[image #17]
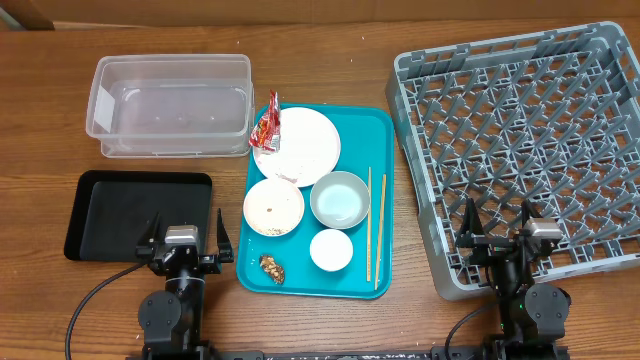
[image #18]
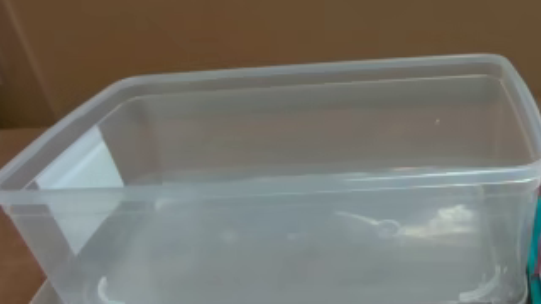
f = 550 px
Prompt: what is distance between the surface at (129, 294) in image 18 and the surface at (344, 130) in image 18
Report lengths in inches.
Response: 8.1

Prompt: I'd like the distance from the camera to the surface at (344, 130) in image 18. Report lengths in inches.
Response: 17.9

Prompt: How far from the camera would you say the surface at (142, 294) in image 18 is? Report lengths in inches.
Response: 14.0

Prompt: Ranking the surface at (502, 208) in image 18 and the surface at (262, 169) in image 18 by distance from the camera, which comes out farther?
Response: surface at (262, 169) in image 18

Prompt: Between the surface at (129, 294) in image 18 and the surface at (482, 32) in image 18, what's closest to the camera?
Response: surface at (129, 294) in image 18

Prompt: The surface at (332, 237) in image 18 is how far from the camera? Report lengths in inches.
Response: 11.7

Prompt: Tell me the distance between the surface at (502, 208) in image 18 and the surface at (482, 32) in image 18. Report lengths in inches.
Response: 13.3

